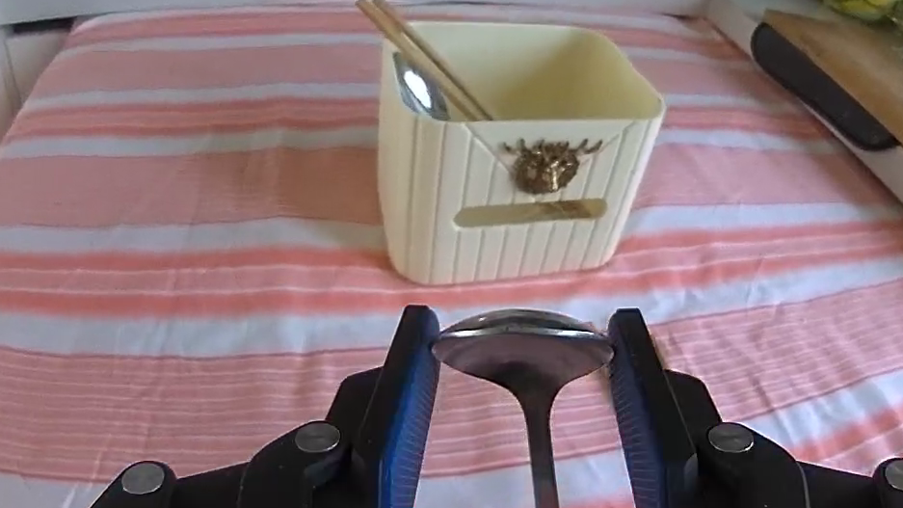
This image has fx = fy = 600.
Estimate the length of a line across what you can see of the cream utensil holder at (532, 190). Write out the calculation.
Physical size ~ 18.1 cm
Edge pixels: (521, 24), (521, 277)
Apparent size = 277 - 24 = 253 px
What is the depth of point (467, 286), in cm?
38.4
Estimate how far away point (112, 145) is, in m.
0.417
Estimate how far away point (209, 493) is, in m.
0.066
